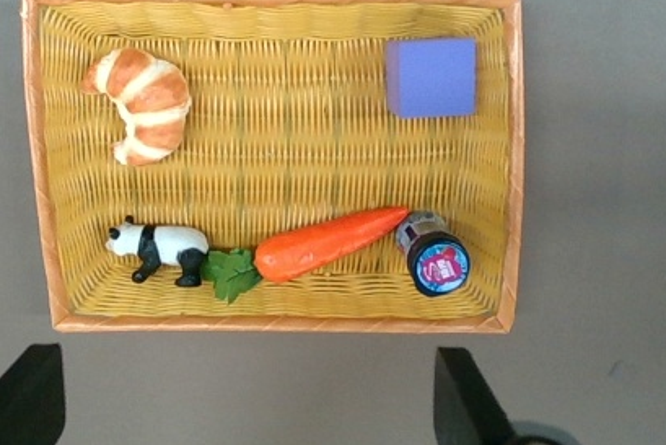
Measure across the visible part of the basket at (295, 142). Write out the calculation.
Physical span ~ 39.2 cm
Edge pixels: (32, 159), (521, 161)
Apparent span = sqrt((521 - 32)**2 + (161 - 159)**2) = 489 px
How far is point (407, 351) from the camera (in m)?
0.606
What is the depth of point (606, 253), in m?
0.592
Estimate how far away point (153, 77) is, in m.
0.514
